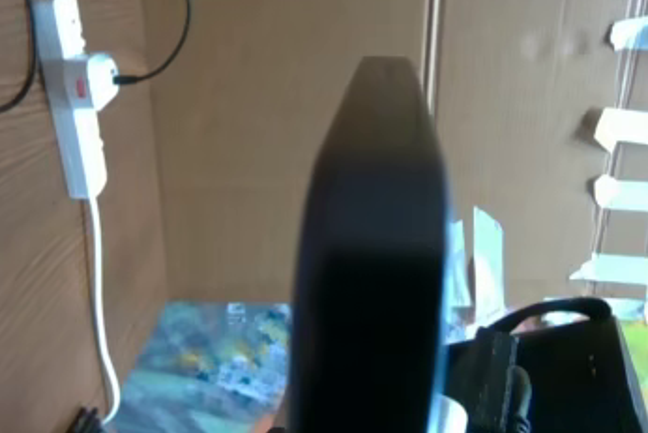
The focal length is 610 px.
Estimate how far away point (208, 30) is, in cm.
94.0
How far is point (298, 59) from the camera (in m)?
0.950
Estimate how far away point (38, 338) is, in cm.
59.0
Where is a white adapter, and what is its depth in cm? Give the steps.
Position in the image: (79, 74)
Opposite edges: (50, 100), (117, 86)
Span in pixels = sqrt((117 - 50)**2 + (100 - 86)**2) = 68 px
True span ~ 6.7 cm
Depth = focal length * true span / span in pixels = 610 * 6.7 / 68 = 60.1 cm
